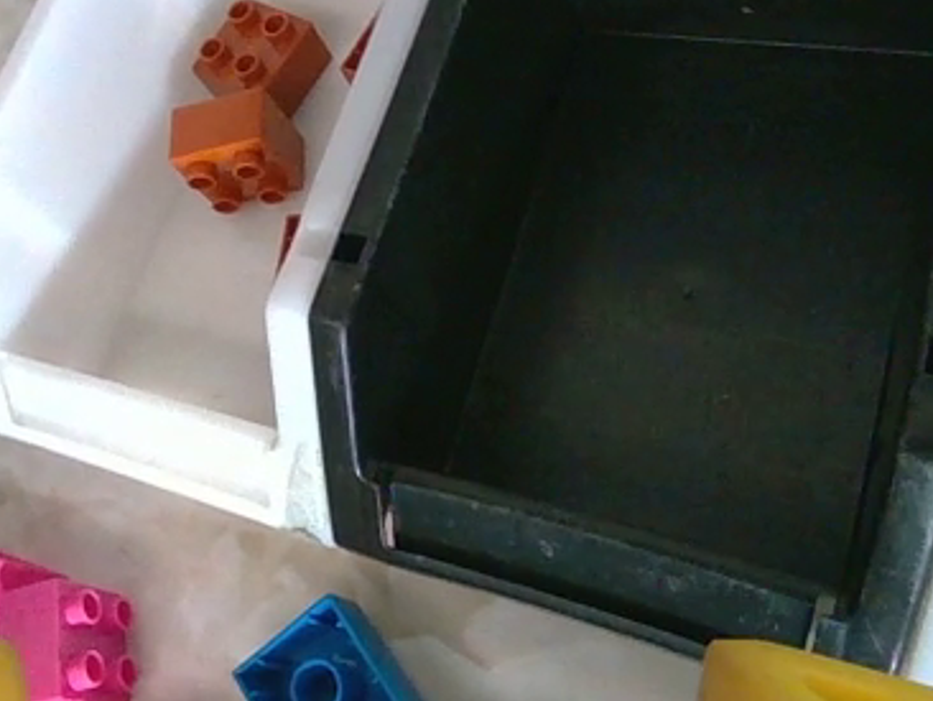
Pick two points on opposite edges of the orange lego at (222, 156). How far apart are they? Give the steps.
True span ≈ 4.0 cm
Edges: (176, 169), (299, 135)
Span in pixels = √((299 − 176)² + (169 − 135)²) = 128 px
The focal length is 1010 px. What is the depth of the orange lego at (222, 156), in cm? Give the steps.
Depth = focal length × true span ÷ span in pixels = 1010 × 4.0 ÷ 128 = 31.6 cm
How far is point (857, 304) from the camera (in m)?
0.24
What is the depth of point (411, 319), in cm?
23.1
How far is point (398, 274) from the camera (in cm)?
22.1
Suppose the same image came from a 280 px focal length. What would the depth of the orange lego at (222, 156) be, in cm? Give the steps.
Depth = focal length × true span ÷ span in pixels = 280 × 4.0 ÷ 128 = 8.8 cm
